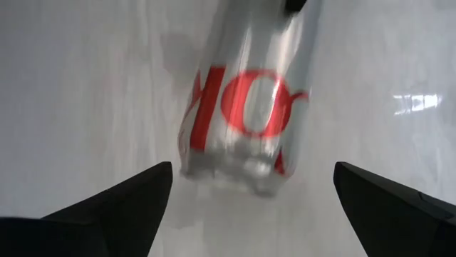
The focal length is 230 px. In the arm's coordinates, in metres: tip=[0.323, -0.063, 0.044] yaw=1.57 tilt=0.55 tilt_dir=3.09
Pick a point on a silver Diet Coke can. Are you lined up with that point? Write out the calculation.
Silver Diet Coke can: at (239, 133)
Spot straight below the gripper: (251, 170)
Offset right in the picture ≈ -0.006 m
Offset up in the picture ≈ 0.015 m
Picture right, in the arm's axes = (cos(yaw), sin(yaw)) = (cos(1.57), sin(1.57)) = (0.001, 1.000)
Picture up, in the arm's axes = (-sin(yaw), cos(yaw)) = (-1.000, 0.001)
Move = offset right × picture right + offset up × picture up = -0.006 × (0.001, 1.000) + 0.015 × (-1.000, 0.001) = (-0.015, -0.006) m
New position = tip + move = (0.323, -0.063) + (-0.015, -0.006) = (0.308, -0.069) m
Length of the move = √((-0.015)² + (-0.006)²) = 0.016 m
Lined up (within 0.02 m)? 0.016 < 0.02, so yes
